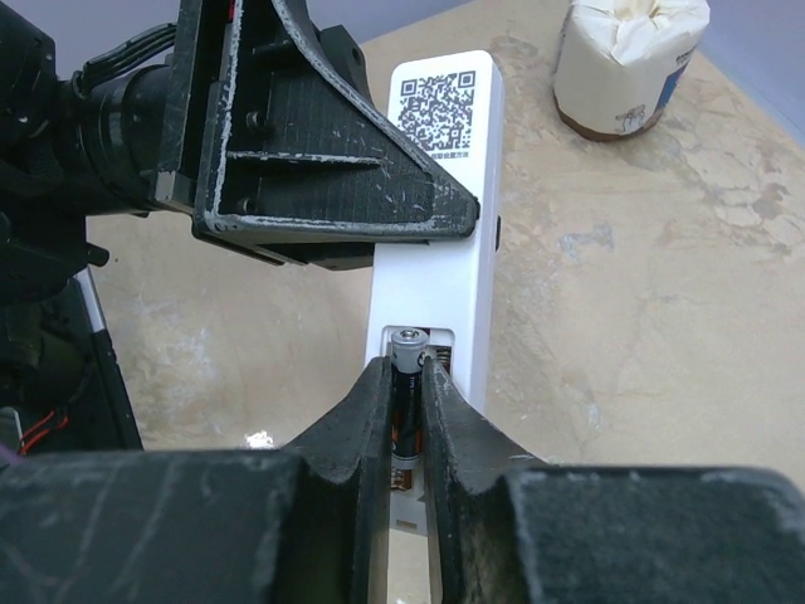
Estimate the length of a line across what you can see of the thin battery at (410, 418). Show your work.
Actual size ~ 4.0 cm
Edges: (410, 329), (410, 468)
Apparent size = 468 - 329 = 139 px
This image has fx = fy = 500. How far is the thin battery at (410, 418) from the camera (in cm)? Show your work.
Distance = focal length * actual size / apparent size = 500 * 4.0 / 139 = 14.4 cm
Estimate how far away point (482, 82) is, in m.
0.150
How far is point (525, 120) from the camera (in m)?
0.531
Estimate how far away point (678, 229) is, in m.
0.476
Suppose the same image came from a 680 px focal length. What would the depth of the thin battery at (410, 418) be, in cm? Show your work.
Distance = focal length * actual size / apparent size = 680 * 4.0 / 139 = 19.6 cm
